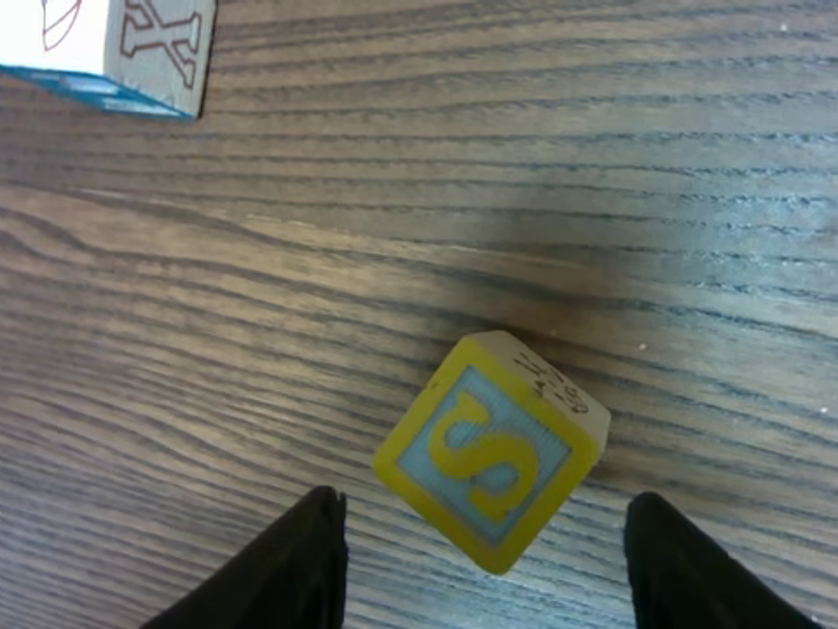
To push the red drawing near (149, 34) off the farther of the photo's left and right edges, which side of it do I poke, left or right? left
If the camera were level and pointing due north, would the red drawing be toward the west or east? west
